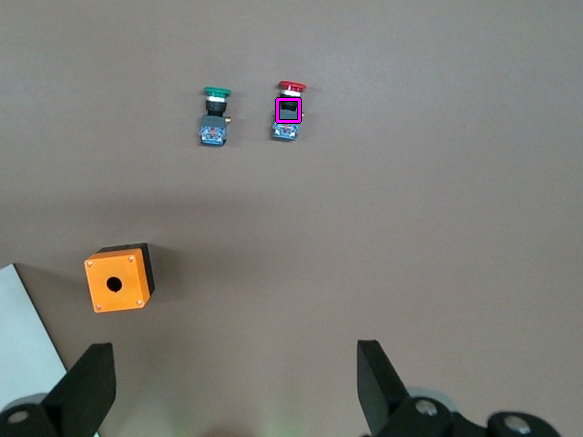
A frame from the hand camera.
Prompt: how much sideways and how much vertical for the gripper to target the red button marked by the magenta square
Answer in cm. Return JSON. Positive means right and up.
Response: {"right_cm": 5.0, "up_cm": 13.2}

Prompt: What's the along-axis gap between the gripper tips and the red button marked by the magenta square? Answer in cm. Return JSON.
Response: {"value_cm": 42.2}

